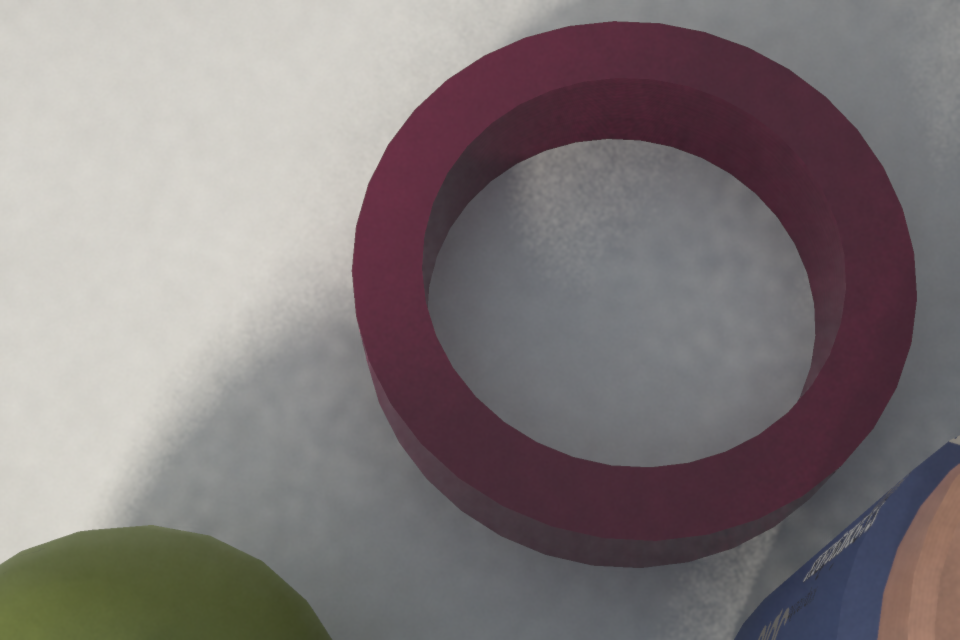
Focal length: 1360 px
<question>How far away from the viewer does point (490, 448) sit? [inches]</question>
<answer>9.1 inches</answer>
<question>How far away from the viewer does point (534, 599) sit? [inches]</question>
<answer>9.7 inches</answer>
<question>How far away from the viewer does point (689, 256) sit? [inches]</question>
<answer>10.7 inches</answer>
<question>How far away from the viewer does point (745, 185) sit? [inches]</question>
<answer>10.9 inches</answer>
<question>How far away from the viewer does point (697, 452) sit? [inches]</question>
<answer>10.1 inches</answer>
